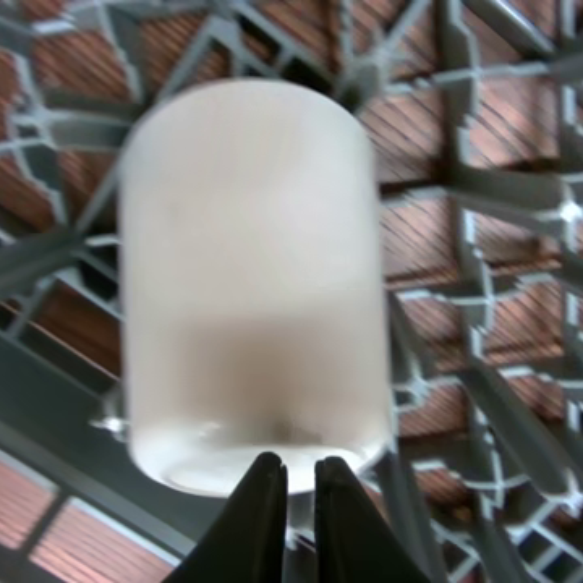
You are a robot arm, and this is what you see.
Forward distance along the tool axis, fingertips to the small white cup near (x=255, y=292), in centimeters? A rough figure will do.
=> Estimated 3 cm.
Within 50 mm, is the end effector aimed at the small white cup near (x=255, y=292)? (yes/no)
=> yes
